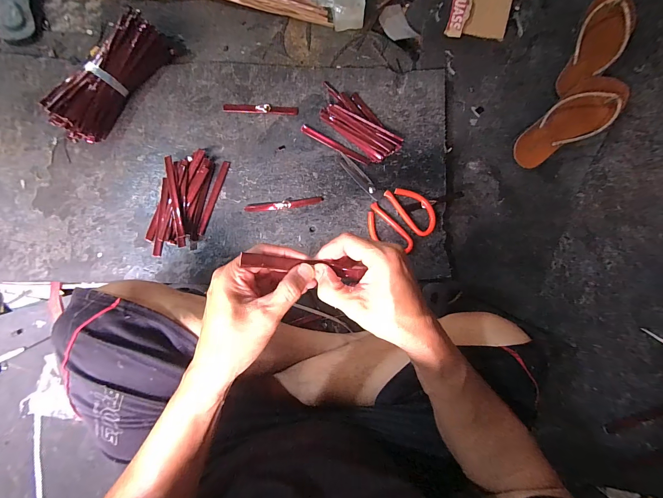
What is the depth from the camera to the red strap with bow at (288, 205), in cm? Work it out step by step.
Edge pixels: (244, 209), (323, 200)
Real size parallel to the image plane ≈ 15.2 cm
Apparent size = √((323 − 244)² + (209 − 200)²) = 80 px
Focal length ≈ 300 px
Distance from the camera = focal length × real size ÷ apparent size = 300 × 15.2 ÷ 80 = 57.0 cm
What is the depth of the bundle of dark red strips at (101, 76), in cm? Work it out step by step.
Edge pixels: (158, 29), (62, 129)
Real size parallel to the image plane ≈ 25.5 cm
Apparent size = √((158 − 62)² + (129 − 29)²) = 139 px
Distance from the camera = focal length × real size ÷ apparent size = 300 × 25.5 ÷ 139 = 55.0 cm
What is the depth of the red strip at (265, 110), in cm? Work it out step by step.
Edge pixels: (223, 107), (298, 110)
Real size parallel to the image plane ≈ 14.8 cm
Apparent size = √((298 − 223)² + (110 − 107)²) = 75 px
Distance from the camera = focal length × real size ÷ apparent size = 300 × 14.8 ÷ 75 = 59.2 cm
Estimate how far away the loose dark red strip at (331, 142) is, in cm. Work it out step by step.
Edge pixels: (301, 127), (368, 164)
Real size parallel to the image plane ≈ 15.0 cm
Apparent size = √((368 − 301)² + (164 − 127)²) = 77 px
Distance from the camera = focal length × real size ÷ apparent size = 300 × 15.0 ÷ 77 = 58.4 cm
